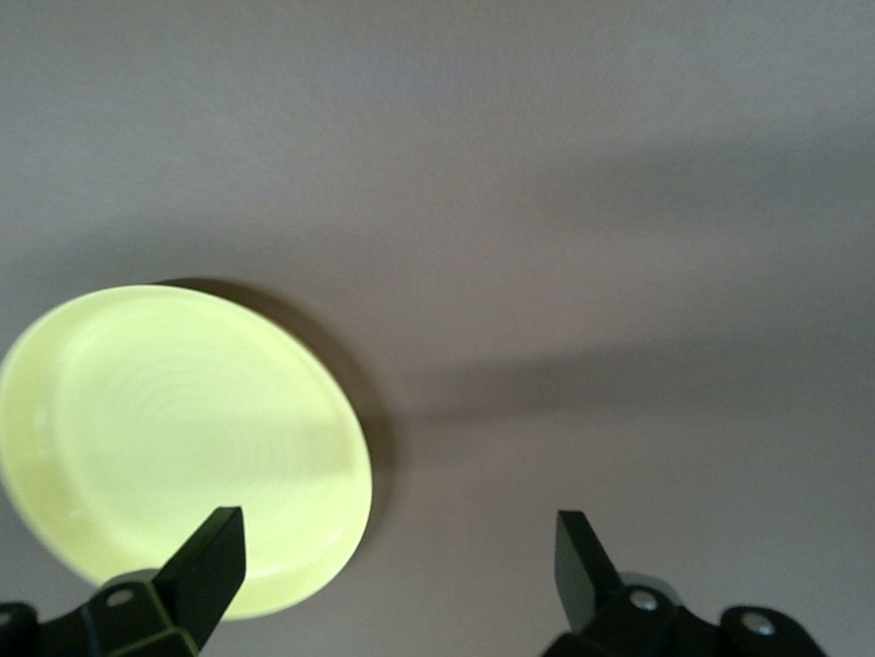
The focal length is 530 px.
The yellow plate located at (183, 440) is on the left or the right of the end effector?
left
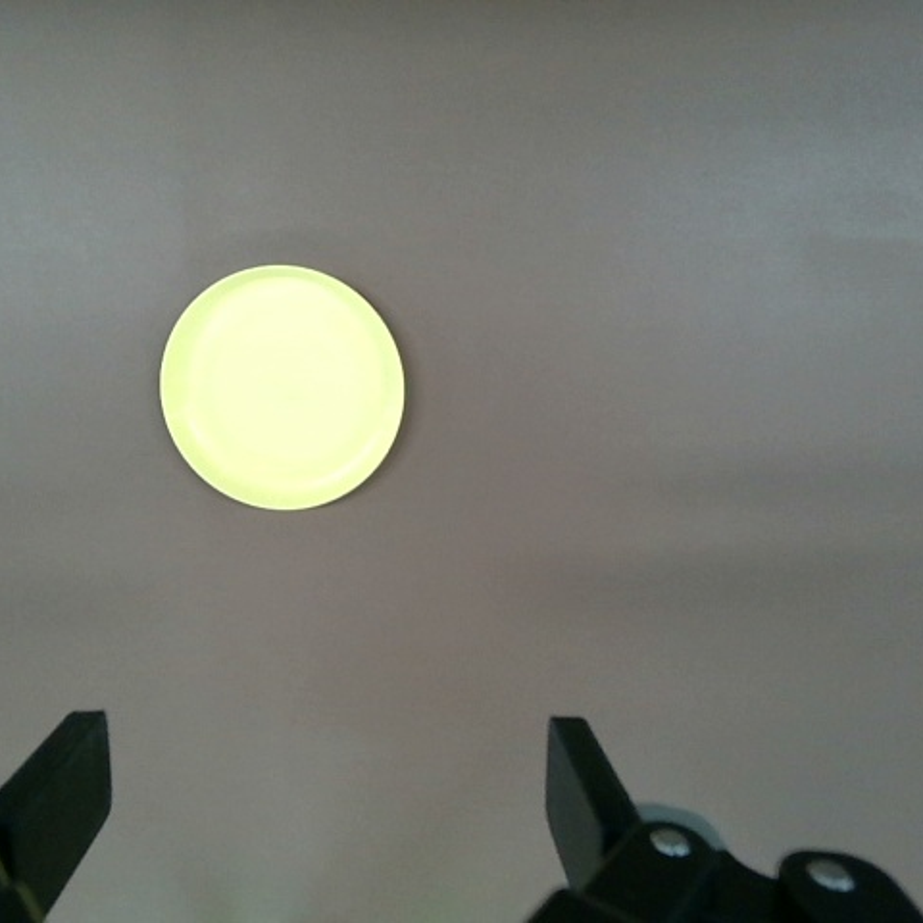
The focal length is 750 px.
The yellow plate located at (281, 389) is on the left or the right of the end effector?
left
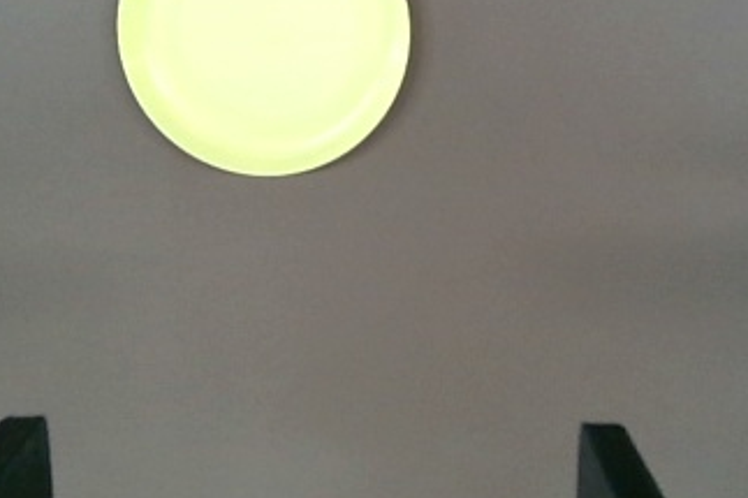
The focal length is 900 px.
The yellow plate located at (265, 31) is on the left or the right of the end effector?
left
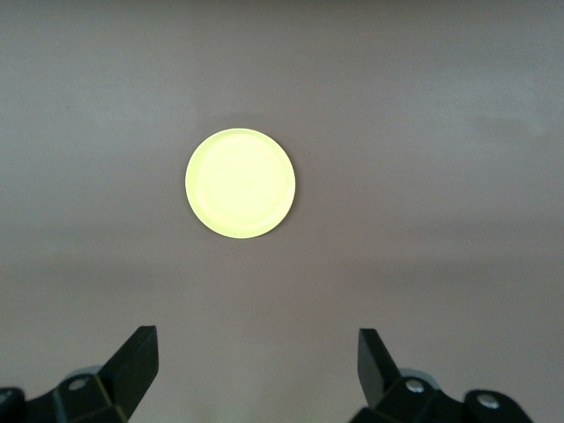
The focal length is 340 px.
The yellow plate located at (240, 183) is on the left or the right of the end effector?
left
